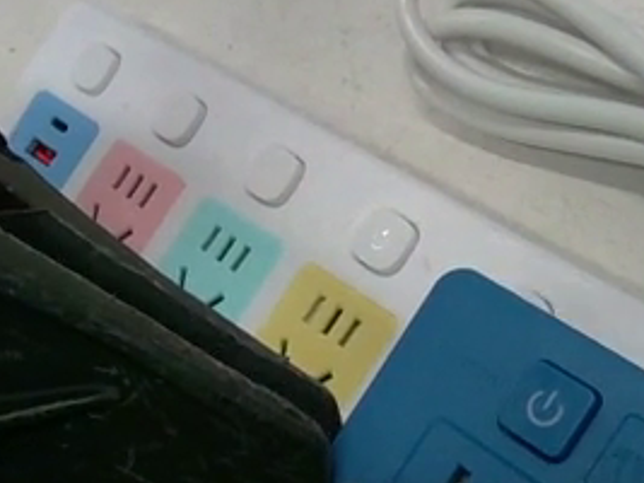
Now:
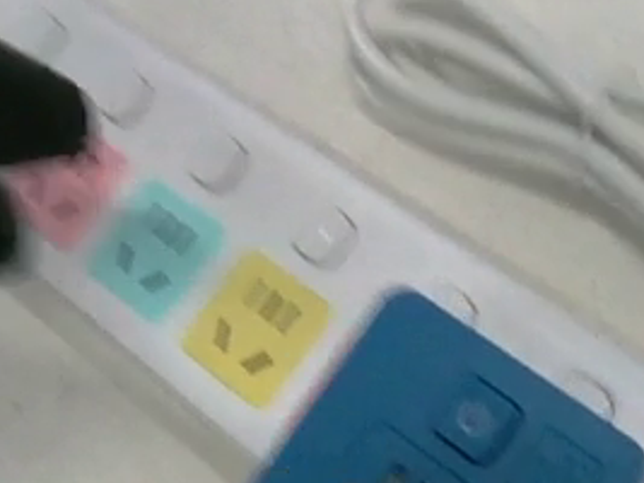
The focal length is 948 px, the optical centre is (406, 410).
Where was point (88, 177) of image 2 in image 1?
[144, 201]
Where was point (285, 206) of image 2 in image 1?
[344, 215]
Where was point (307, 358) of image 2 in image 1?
[370, 373]
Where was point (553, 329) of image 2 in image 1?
[639, 325]
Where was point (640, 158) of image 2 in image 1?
out of view
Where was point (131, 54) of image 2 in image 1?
[186, 76]
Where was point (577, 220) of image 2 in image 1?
out of view
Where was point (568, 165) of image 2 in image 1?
out of view
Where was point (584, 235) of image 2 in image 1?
out of view
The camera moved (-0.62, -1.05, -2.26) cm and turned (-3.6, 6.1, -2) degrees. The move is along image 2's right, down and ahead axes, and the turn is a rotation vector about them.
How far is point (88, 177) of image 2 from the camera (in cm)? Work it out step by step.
In image 1: (144, 201)
Lens distortion: small
With the camera's turn undone = (144, 201) rotated by (3.6, -6.1, 2) degrees = (35, 117)
Disparity in y = 117 - 177 = -60 px
Pixels from centre = 117 - 410 = -293 px
Depth = (focal length * move down - pixels from centre * move ahead) / disparity = (948 * (-1.05) - (-293) * (-2.26)) / (-60) = (-995.4 - 662.18) / (-60) = -1657.58 / (-60) = 27.6 cm
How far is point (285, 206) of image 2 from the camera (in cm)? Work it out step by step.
In image 1: (344, 215)
Lens distortion: small
With the camera's turn undone = (344, 215) rotated by (3.6, -6.1, 2) degrees = (248, 145)
Disparity in y = 145 - 206 = -61 px
Pixels from centre = 145 - 410 = -265 px
Depth = (focal length * move down - pixels from centre * move ahead) / disparity = (948 * (-1.05) - (-265) * (-2.26)) / (-61) = (-995.4 - 598.9) / (-61) = -1594.3 / (-61) = 26.1 cm
